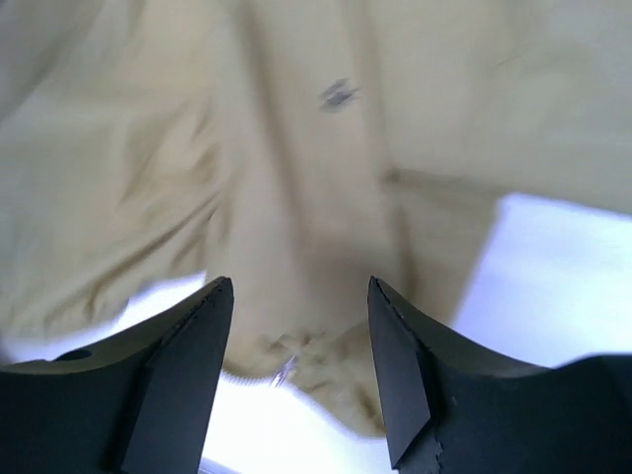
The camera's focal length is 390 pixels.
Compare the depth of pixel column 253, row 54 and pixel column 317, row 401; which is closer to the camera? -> pixel column 253, row 54
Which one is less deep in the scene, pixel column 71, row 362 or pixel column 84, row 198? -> pixel column 71, row 362
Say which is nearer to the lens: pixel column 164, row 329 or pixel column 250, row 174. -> pixel column 164, row 329
